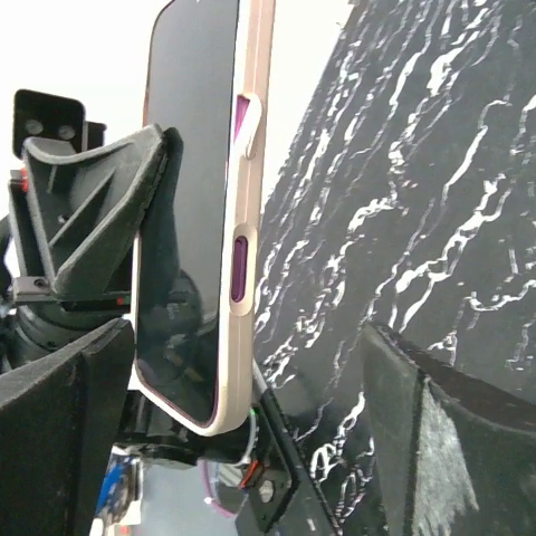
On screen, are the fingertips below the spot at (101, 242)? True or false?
true
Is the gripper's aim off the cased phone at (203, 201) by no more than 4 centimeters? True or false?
true
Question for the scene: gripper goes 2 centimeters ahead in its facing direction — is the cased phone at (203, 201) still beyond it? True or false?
true
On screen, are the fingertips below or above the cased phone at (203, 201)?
below
